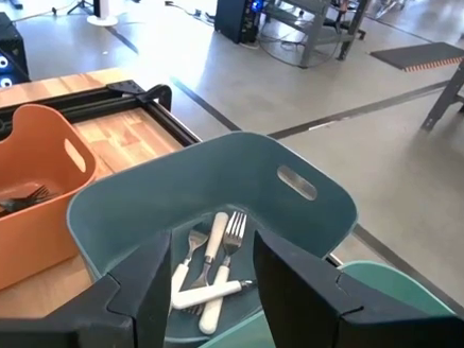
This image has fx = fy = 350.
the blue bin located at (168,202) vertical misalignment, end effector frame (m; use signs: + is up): -0.114
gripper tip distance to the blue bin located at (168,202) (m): 0.327
